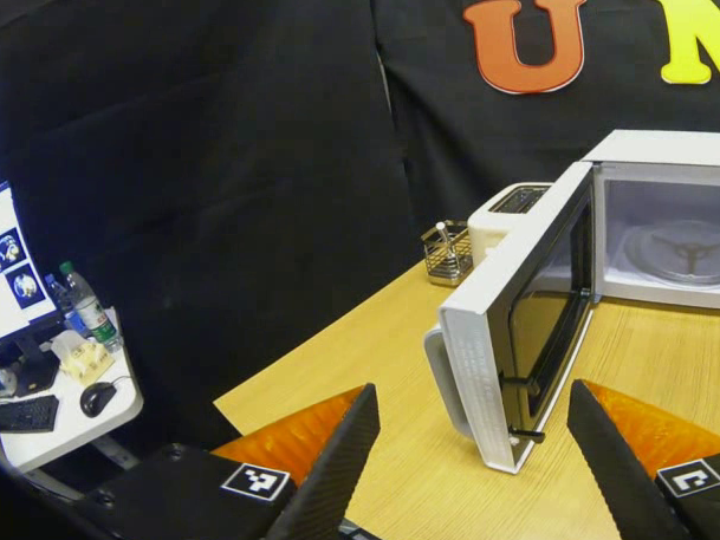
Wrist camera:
What's the distance from my viewpoint to the white toaster at pixel (503,214)? (in m) No need to be exact.

The distance from the camera to the white toaster at pixel (503,214) is 0.49 m.

Okay, the spot at (646,205) versus the spot at (168,221): which one's closer to the camera?

In the depth comparison of the spot at (646,205) and the spot at (168,221), the closer one is the spot at (646,205).

Identify whichever of the spot at (504,44) and the spot at (333,201) lies farther from the camera.

Between the spot at (504,44) and the spot at (333,201), the more distant from the lens is the spot at (333,201).

Which one is deeper in the image, the spot at (686,219) or the spot at (715,180)?

Measured from the camera, the farther of the spot at (715,180) and the spot at (686,219) is the spot at (686,219).

What's the range from the camera to the spot at (501,216)? (in m) No need to be exact.

Looking through the camera, the spot at (501,216) is about 0.48 m away.

What is the Euclidean distance between the spot at (646,205) and the spot at (715,180)? (in m) No need to be exact.

The distance separating the spot at (646,205) and the spot at (715,180) is roughly 0.23 m.

distance the spot at (686,219) and the white toaster at pixel (503,214)
(in m) No need to be exact.

Measured in 3D, the distance from the spot at (686,219) to the white toaster at pixel (503,214) is 0.33 m.

